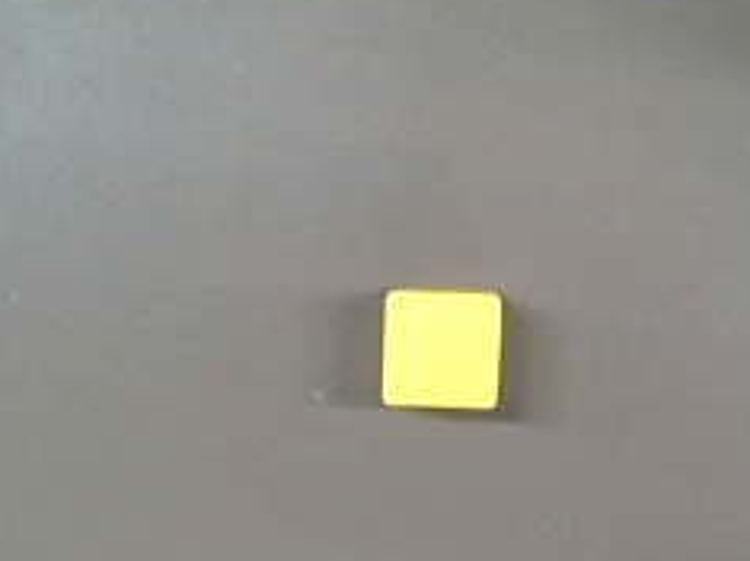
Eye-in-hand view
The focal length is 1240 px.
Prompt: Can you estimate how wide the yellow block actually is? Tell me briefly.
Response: Probably around 4.9 cm.

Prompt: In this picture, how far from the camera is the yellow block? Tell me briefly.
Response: About 52.8 cm from the camera.

